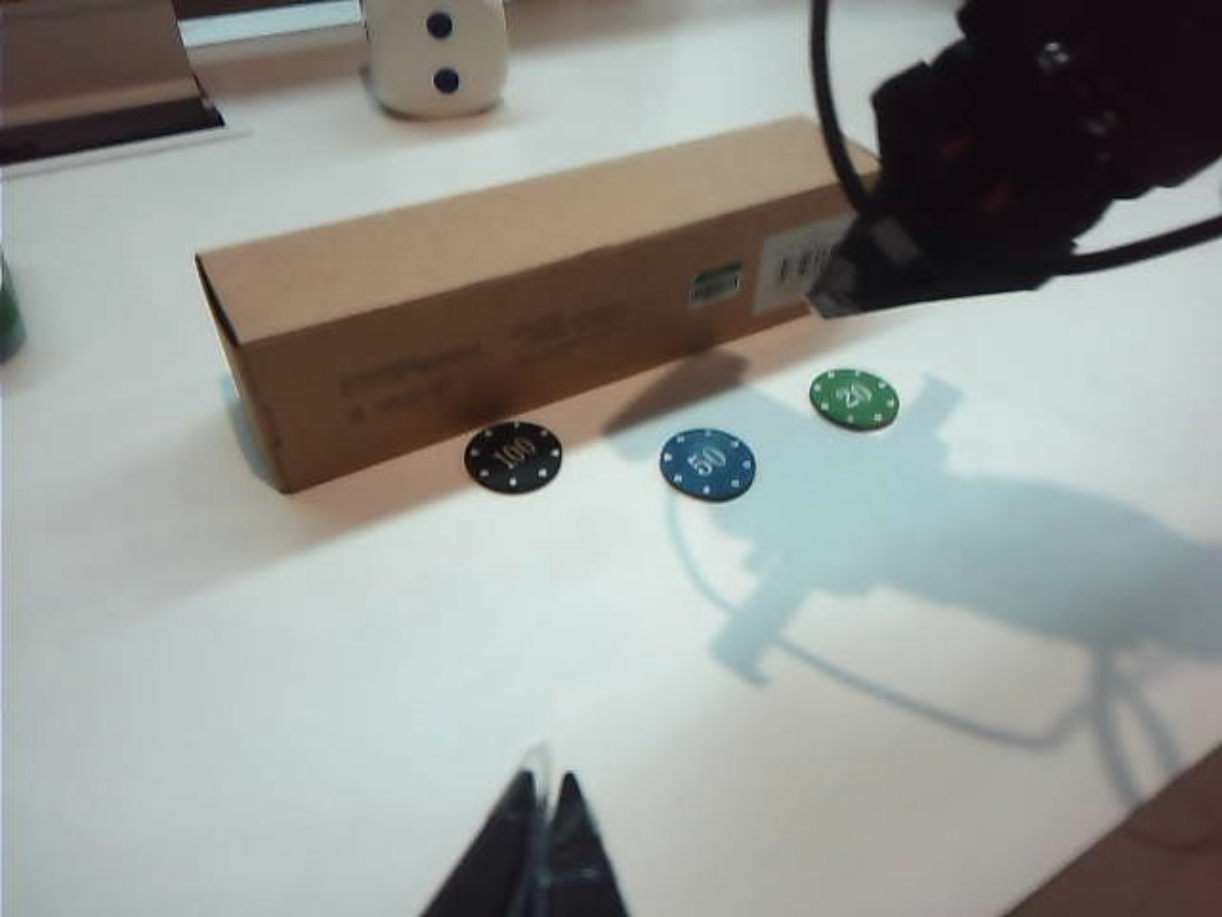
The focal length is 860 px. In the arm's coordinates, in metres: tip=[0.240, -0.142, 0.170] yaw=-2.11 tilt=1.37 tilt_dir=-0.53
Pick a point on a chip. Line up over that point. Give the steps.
Chip: at (707, 463)
Spot straight below the gripper: below the image
Gap right in the image ≈ 0.037 m
Gap up in the image ≈ 0.217 m
Image right, in the arm's axes = (cos(yaw), sin(yaw)) = (cos(-2.11), sin(-2.11)) = (-0.513, -0.858)
Image up, in the arm's axes = (-sin(yaw), cos(yaw)) = (0.858, -0.513)
Move = gap right × image right + gap up × image up = 0.037 × (-0.513, -0.858) + 0.217 × (0.858, -0.513) = (0.167, -0.143) m
Target = tip + move = (0.240, -0.142) + (0.167, -0.143) = (0.407, -0.285) m
Distance to move = √(0.167² + (-0.143)²) = 0.220 m
Lined up to begin with (within 0.02 m)? 0.220 ≥ 0.02, so no
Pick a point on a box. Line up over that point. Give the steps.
Box: at (392, 333)
Spot straight below the gripper: below the image
Gap right in the image ≈ -0.077 m
Gap up in the image ≈ 0.215 m
Image right, in the arm's axes = (cos(yaw), sin(yaw)) = (cos(-2.11), sin(-2.11)) = (-0.513, -0.858)
Image up, in the arm's axes = (-sin(yaw), cos(yaw)) = (0.858, -0.513)
Move = gap right × image right + gap up × image up = -0.077 × (-0.513, -0.858) + 0.215 × (0.858, -0.513) = (0.224, -0.044) m
Target = tip + move = (0.240, -0.142) + (0.224, -0.044) = (0.464, -0.186) m
Distance to move = √(0.224² + (-0.044)²) = 0.228 m
Lined up to begin with (within 0.02 m)? 0.228 ≥ 0.02, so no
